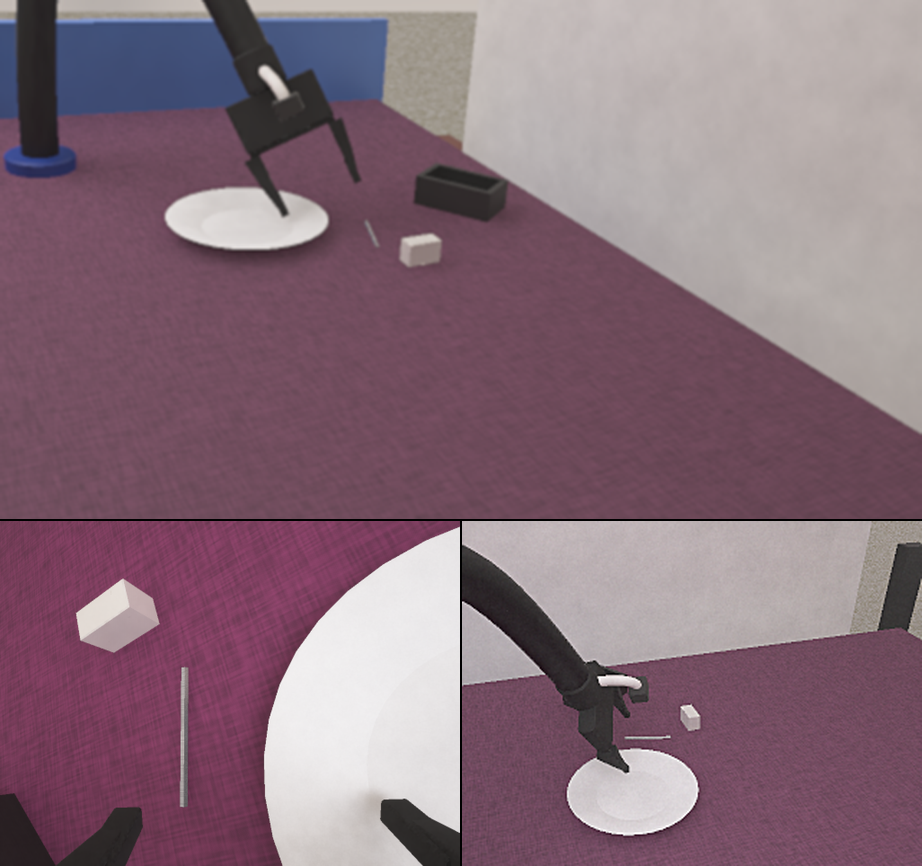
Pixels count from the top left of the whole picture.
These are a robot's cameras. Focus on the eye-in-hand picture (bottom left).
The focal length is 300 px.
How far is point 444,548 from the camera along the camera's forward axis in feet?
0.384

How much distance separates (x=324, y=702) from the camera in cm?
13.2

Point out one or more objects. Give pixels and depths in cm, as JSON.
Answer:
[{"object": "block", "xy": [117, 617], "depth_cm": 17.9}]

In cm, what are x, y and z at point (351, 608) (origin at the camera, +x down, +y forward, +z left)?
(-3.7, 12.9, -5.3)

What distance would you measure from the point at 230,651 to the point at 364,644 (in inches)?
2.84

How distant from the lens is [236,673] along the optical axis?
167 mm

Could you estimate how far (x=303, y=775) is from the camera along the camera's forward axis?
0.424 feet

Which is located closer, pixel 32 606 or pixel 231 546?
pixel 231 546

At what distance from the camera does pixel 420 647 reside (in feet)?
0.406

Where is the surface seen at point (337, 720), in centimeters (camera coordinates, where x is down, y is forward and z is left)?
(1.2, 13.0, -4.7)

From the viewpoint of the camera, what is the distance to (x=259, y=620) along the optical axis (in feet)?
0.546

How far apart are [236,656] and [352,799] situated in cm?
9.2

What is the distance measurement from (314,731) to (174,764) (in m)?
0.087

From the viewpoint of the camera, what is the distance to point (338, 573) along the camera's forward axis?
15.1 cm

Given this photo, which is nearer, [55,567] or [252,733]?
[252,733]

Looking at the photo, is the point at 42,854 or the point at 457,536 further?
the point at 42,854

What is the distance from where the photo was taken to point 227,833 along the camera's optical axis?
0.154 m

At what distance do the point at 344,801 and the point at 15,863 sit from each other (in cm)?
20.8
